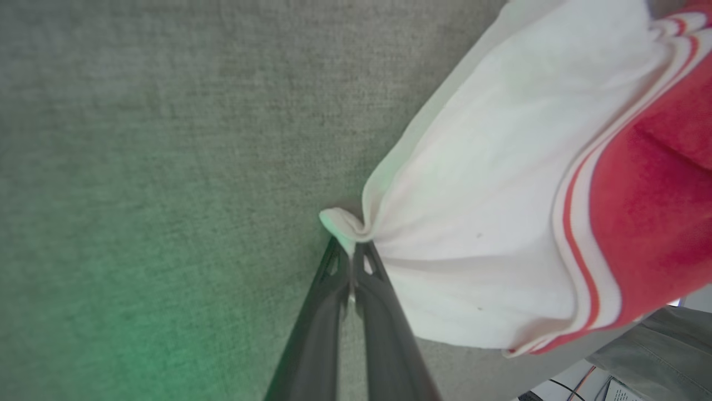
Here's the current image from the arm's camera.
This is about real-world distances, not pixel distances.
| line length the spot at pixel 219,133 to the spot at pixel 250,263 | 34 millimetres |
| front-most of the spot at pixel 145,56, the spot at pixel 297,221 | the spot at pixel 145,56 |
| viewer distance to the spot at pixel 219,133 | 60 millimetres |
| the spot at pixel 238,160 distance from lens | 64 millimetres |
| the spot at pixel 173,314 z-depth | 69 millimetres |
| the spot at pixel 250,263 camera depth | 72 millimetres |
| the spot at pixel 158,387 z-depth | 75 millimetres |
